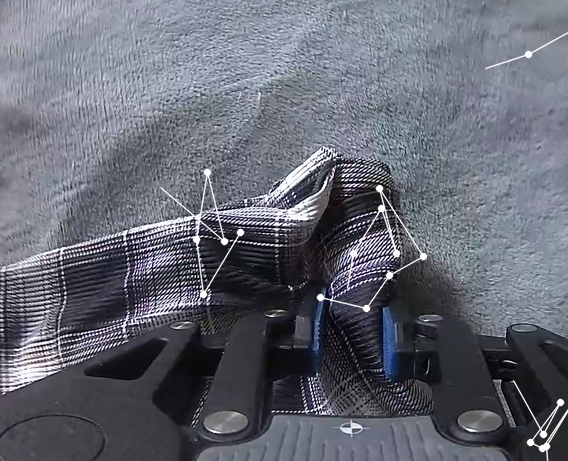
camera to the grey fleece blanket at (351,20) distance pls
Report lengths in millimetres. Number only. 248
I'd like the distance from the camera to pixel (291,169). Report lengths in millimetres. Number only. 228
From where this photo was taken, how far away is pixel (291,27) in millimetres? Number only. 248
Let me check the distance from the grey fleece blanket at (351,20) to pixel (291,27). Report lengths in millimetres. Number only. 39
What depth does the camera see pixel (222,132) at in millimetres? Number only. 234
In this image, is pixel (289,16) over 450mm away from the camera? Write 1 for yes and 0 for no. 0
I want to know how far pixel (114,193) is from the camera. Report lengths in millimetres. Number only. 225
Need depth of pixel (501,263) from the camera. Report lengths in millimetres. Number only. 216
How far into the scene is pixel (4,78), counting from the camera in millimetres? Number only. 240
